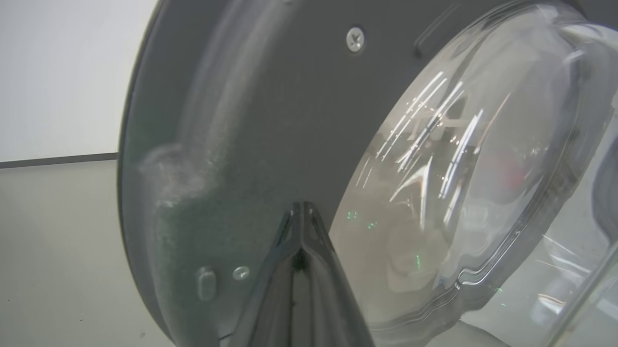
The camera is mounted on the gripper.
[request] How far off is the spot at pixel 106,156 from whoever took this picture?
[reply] The spot at pixel 106,156 appears at a camera distance of 68.3 cm.
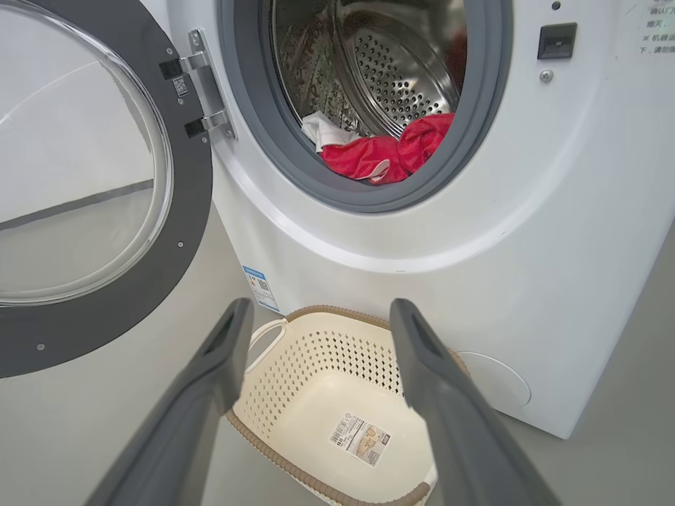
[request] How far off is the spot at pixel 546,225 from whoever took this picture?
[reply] The spot at pixel 546,225 appears at a camera distance of 30.7 cm.
